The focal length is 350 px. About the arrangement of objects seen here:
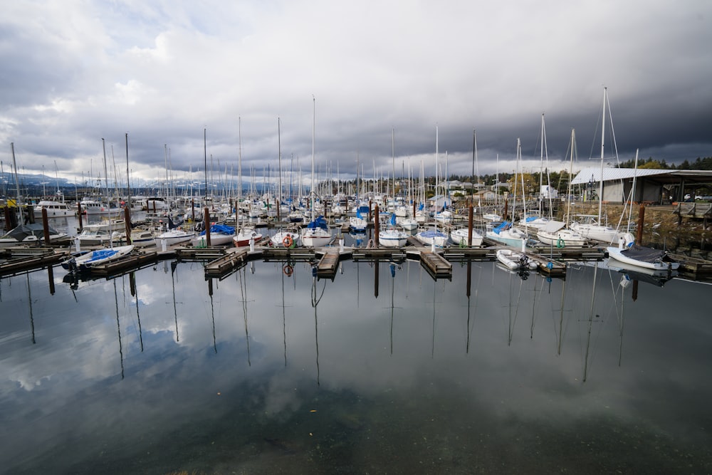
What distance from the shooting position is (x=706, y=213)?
36.9m

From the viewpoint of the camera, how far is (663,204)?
157 ft

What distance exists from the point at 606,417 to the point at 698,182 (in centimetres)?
5529

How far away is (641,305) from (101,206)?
289 feet

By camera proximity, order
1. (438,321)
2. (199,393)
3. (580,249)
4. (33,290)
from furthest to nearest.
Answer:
(580,249) > (33,290) > (438,321) > (199,393)

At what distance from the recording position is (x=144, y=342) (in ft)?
43.2

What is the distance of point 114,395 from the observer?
9.64 m

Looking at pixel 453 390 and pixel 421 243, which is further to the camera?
pixel 421 243

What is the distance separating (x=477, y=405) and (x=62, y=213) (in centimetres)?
8378

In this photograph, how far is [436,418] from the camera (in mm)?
8562

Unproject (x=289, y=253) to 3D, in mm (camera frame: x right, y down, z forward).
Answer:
(-5508, 1296, 28875)

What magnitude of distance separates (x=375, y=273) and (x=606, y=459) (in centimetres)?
1748

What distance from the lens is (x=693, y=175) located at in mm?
41094

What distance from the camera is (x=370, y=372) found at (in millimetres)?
10859

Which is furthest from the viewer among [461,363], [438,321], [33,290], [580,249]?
[580,249]

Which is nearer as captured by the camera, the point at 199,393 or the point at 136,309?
the point at 199,393

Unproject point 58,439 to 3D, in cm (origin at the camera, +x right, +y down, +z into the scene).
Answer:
(-671, 455, 786)

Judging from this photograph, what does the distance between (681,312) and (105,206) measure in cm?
8986

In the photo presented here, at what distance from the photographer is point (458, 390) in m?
9.85

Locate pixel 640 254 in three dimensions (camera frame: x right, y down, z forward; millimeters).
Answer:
(19445, 1168, 23859)

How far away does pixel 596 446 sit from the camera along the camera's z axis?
761cm

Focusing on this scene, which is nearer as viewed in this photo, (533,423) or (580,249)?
(533,423)

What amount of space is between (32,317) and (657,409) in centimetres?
2344
